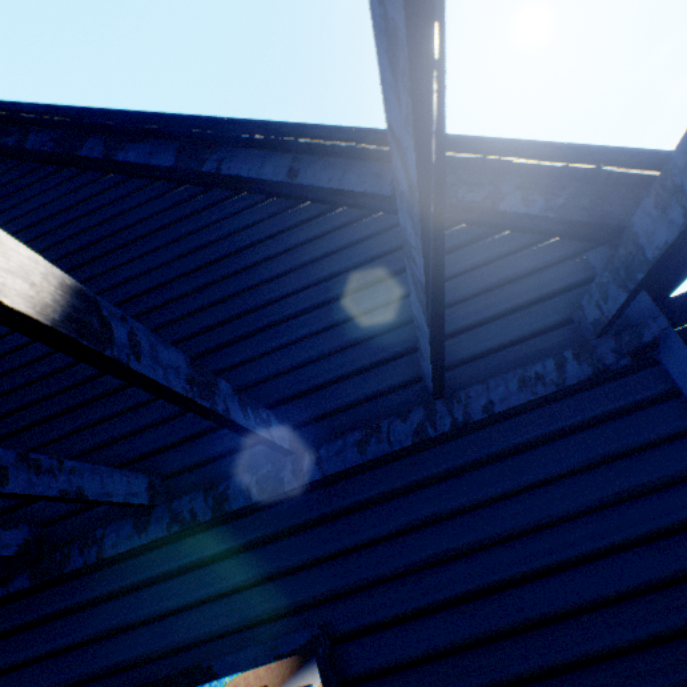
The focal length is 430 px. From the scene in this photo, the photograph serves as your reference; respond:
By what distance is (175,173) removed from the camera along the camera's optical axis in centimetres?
275

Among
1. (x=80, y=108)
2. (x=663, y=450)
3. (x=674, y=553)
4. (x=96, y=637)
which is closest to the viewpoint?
(x=674, y=553)

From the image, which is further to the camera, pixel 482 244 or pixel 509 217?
pixel 482 244

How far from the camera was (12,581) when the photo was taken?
220 centimetres

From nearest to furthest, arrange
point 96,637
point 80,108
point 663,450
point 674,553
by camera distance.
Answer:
point 674,553 < point 663,450 < point 96,637 < point 80,108

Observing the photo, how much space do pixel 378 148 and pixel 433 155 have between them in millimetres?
1635

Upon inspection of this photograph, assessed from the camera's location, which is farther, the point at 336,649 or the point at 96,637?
the point at 96,637

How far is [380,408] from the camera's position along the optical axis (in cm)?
222

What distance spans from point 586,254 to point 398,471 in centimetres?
149

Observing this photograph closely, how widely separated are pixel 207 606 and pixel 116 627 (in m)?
0.51

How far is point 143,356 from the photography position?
3.58ft

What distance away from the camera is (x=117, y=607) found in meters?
2.08

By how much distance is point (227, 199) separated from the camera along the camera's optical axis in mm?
3061

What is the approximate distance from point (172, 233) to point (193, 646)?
2539mm

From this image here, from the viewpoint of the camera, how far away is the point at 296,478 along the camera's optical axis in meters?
2.11

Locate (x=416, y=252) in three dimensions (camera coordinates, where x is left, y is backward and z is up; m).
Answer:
(-0.18, -1.07, 0.22)

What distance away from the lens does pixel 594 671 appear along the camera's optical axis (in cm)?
162

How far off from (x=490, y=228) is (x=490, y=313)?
536 millimetres

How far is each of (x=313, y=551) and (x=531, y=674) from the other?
1014mm

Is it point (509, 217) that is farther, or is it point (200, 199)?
point (200, 199)

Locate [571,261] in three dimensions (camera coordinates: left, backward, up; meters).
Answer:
(-1.20, -2.32, 0.43)

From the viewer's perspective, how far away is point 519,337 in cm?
221

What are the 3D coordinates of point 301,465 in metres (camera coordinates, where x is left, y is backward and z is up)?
(0.21, -2.13, -0.62)
